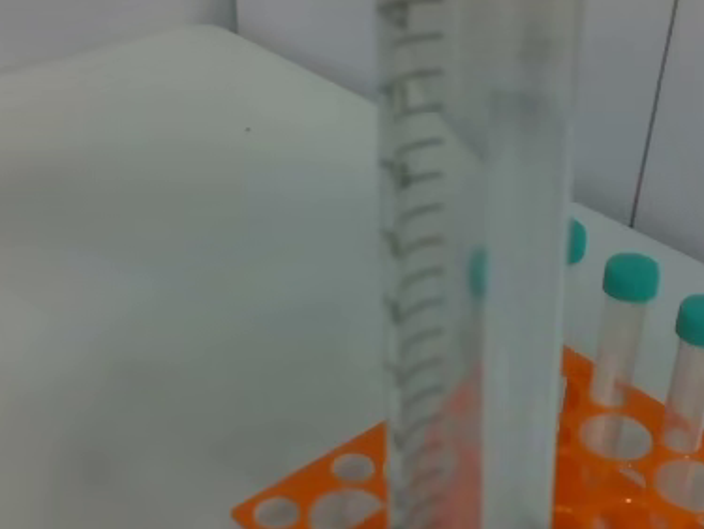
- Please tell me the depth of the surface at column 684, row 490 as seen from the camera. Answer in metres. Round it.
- 0.40 m
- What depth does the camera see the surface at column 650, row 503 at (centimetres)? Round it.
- 40 cm
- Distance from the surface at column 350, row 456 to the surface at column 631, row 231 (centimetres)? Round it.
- 31 cm
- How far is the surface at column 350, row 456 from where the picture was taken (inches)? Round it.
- 16 in
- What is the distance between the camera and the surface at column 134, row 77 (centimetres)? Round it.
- 82 cm
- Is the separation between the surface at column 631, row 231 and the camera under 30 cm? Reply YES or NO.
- NO
